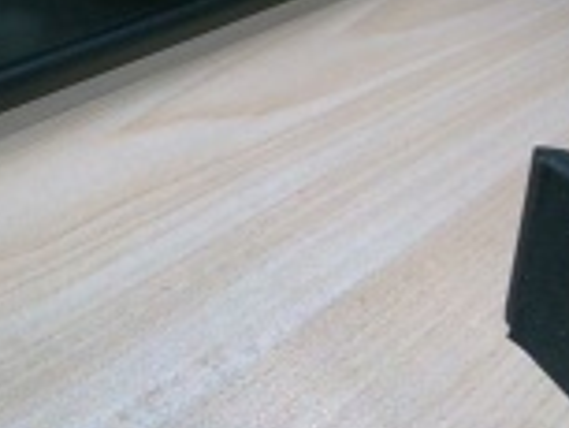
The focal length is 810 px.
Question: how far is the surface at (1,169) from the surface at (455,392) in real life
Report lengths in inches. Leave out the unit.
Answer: 4.3

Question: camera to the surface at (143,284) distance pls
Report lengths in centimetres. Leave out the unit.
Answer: 16.7

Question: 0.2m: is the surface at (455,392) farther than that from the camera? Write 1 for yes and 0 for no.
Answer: 0

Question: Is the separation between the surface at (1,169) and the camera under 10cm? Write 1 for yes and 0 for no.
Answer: 0

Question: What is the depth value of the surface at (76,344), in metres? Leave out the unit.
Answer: 0.154

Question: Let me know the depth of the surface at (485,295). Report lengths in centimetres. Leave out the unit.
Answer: 18.0

